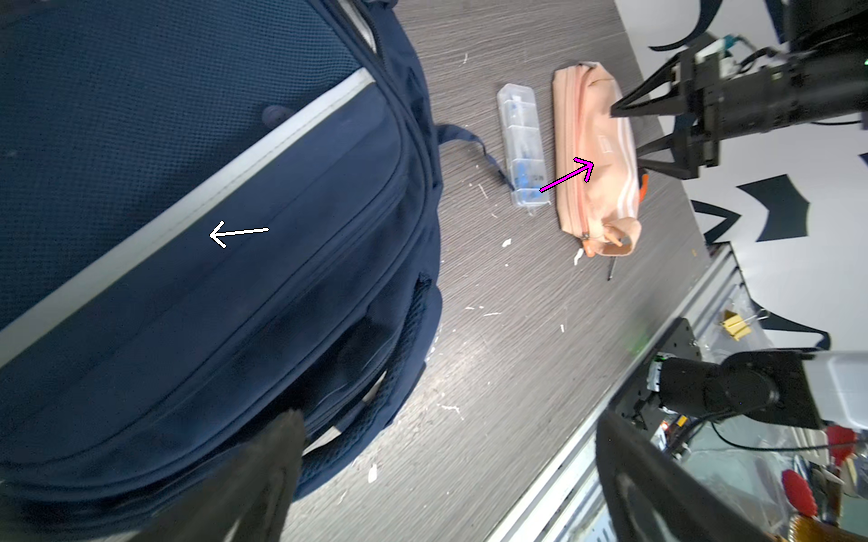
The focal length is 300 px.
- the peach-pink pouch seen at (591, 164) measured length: 23.0 cm
